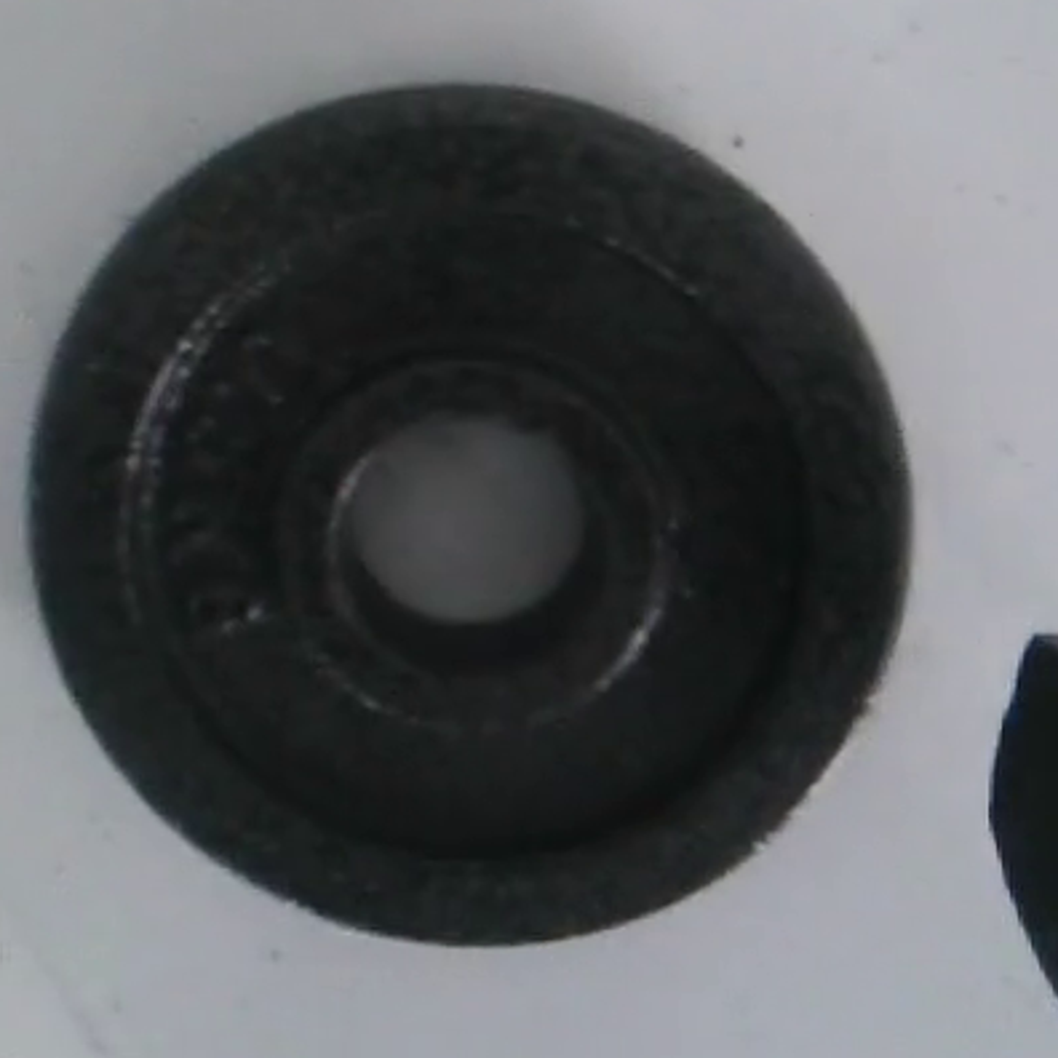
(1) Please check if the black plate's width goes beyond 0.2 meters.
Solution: No
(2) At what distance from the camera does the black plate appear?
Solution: 0.136 meters
